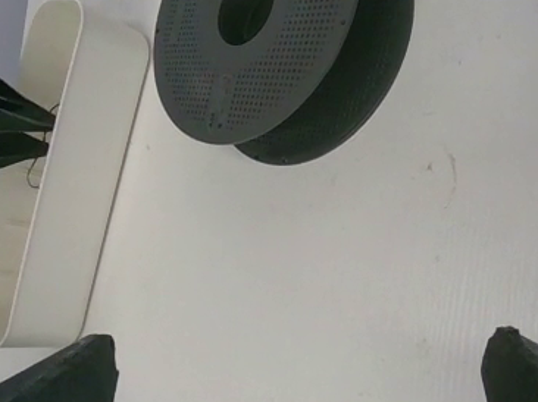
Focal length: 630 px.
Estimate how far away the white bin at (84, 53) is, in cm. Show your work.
Real size ≈ 31.5 cm
Opposite edges: (17, 346), (95, 15)
Apparent size = √((95 − 17)² + (346 − 15)²) = 340 px
Distance from the camera = focal length × real size ÷ apparent size = 630 × 31.5 ÷ 340 = 58.4 cm
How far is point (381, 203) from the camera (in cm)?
43.5
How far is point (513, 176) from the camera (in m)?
0.379
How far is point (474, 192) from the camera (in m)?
0.394
